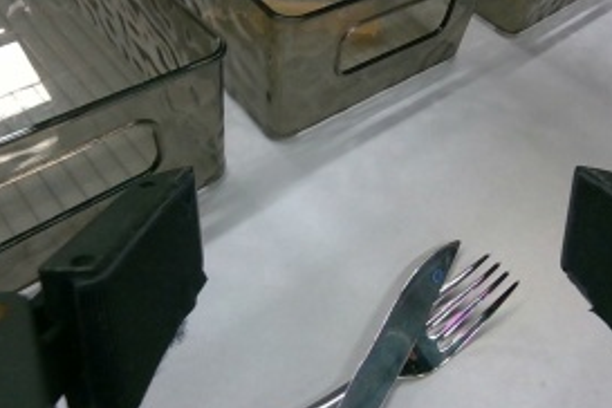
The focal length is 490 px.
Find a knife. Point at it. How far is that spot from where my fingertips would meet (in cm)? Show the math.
Where the fingertips would meet: at (386, 191), depth ≈ 11.4 cm
Knife: at (379, 368), depth ≈ 18.5 cm
Forward = object depth - fingertip depth = 18.5 - 11.4 = 7.1 cm
Right of the fingertips ≈ 0.4 cm
Down from the fingertips ≈ 7.2 cm
Total distance = √(forward² + right² + down²) = √(7.1² + 0.4² + 7.2²) = 10.1 cm
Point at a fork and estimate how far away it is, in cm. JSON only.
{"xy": [451, 326], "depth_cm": 20.4}
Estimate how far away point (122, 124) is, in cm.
16.6
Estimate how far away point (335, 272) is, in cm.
21.3
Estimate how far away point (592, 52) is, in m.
0.35
